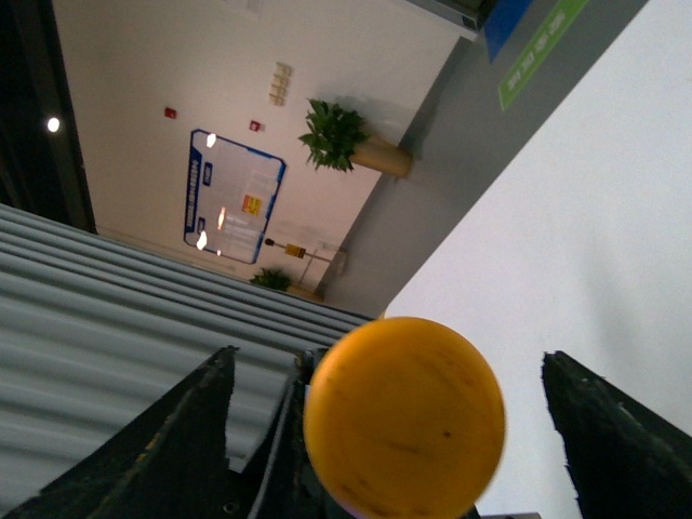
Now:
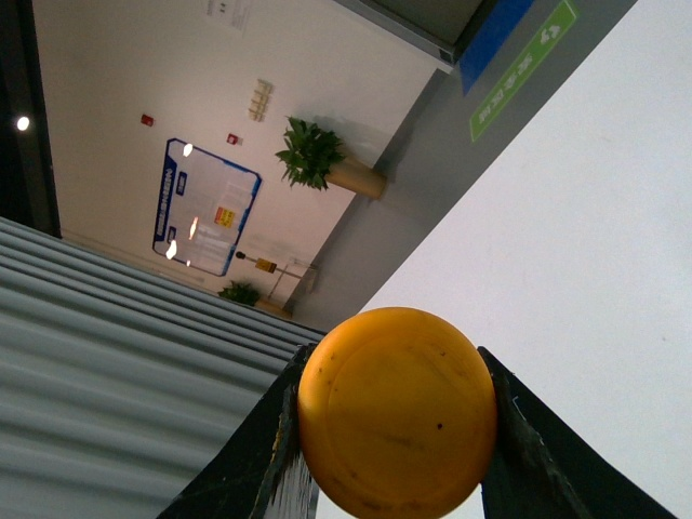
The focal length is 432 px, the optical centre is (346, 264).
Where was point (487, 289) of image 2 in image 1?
[545, 261]
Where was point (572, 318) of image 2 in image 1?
[656, 289]
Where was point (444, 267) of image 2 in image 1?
[493, 241]
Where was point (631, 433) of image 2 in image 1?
out of view
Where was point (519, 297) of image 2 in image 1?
[586, 269]
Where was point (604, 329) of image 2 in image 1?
out of view
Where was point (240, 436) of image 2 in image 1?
on the gripper
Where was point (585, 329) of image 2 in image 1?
[675, 300]
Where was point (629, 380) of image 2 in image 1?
out of view
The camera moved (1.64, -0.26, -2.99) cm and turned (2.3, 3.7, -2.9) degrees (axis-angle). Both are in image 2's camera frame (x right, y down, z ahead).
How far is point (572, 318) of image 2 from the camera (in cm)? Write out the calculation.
Same point in image 1: (656, 289)
Lens distortion: small
With the camera's turn undone = (656, 289) rotated by (-2.3, -3.7, 2.9) degrees = (615, 319)
Parallax in x = 615 - 572 = 43 px
Pixels from centre = 615 - 346 = 269 px
Depth = (focal length * move right - pixels from centre * move ahead) / parallax = (432 * 1.64 - 269 * (-2.99)) / 43 = (708.48 - (-804.31)) / 43 = 1512.79 / 43 = 35.2 cm
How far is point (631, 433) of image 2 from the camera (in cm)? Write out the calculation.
Same point in image 1: out of view, so can't triangulate
Depth: about 26.5 cm
